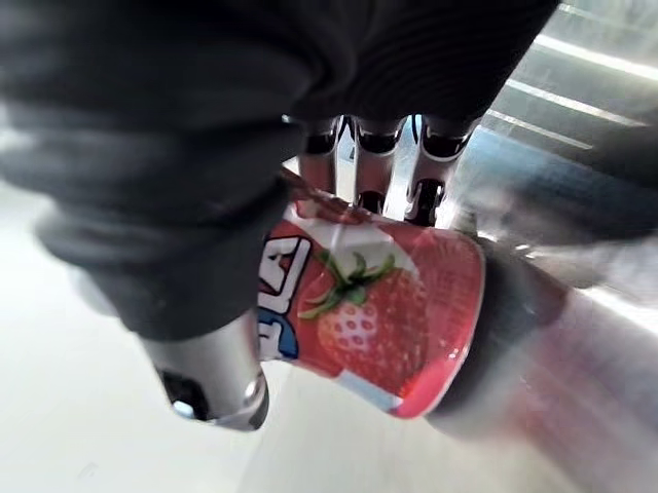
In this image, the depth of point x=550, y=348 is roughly 134 mm.
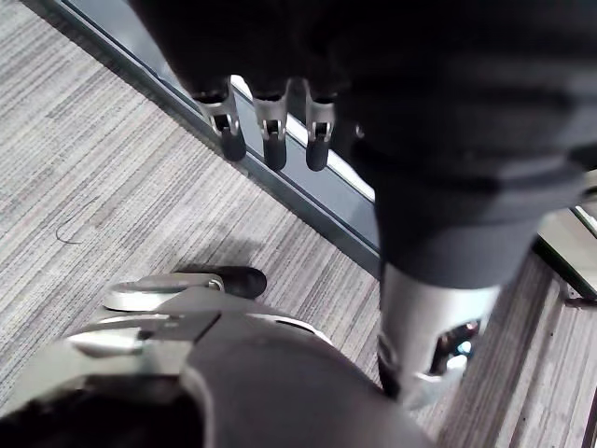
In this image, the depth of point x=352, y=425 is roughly 83 mm.
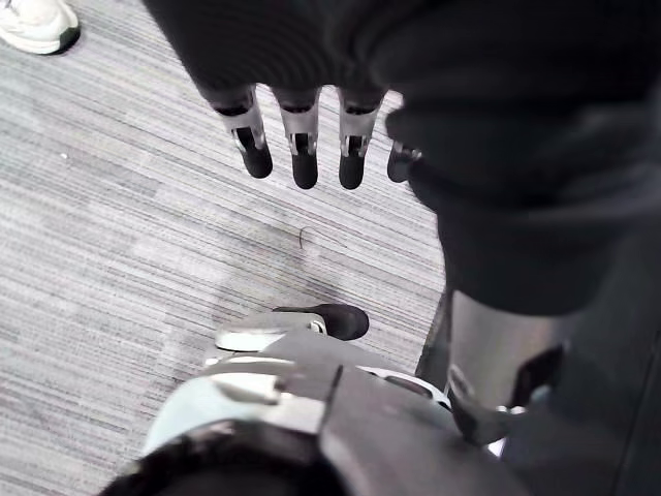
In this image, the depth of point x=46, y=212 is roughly 518 mm.
